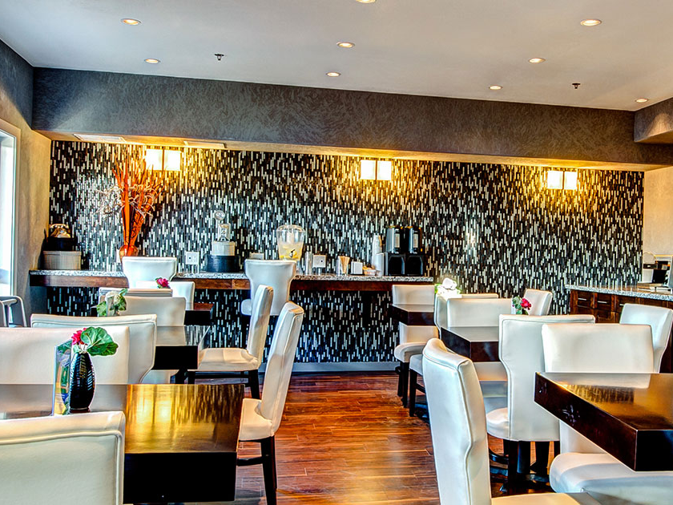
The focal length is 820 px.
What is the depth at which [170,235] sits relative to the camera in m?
7.63

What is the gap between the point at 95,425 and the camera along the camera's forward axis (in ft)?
3.98

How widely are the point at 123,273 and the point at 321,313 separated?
1829mm

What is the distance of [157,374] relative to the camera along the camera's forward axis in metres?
4.43

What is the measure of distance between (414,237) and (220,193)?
1.82m

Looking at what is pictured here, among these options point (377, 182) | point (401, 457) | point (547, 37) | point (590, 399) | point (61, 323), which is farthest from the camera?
point (377, 182)

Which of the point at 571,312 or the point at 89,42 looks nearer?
the point at 89,42

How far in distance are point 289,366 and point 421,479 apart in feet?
3.52

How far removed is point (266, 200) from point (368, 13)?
10.3 ft

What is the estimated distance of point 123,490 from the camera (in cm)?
147

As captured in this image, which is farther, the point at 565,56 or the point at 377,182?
the point at 377,182

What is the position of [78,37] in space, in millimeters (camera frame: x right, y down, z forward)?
(-1709, -1447, 5788)

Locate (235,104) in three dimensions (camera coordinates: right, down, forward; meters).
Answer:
(-0.82, -1.23, 7.02)

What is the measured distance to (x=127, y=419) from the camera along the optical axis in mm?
1920

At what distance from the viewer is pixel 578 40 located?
522 cm

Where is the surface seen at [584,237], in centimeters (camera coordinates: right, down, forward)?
(255, -15, 823)

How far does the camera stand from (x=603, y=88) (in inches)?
259

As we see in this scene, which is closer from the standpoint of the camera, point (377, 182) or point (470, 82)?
point (470, 82)

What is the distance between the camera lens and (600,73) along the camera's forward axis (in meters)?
6.05

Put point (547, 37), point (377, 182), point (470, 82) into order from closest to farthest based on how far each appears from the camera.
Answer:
point (547, 37) < point (470, 82) < point (377, 182)

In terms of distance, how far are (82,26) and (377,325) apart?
3769 mm

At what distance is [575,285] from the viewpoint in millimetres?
8161

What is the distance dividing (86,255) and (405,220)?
2890 mm
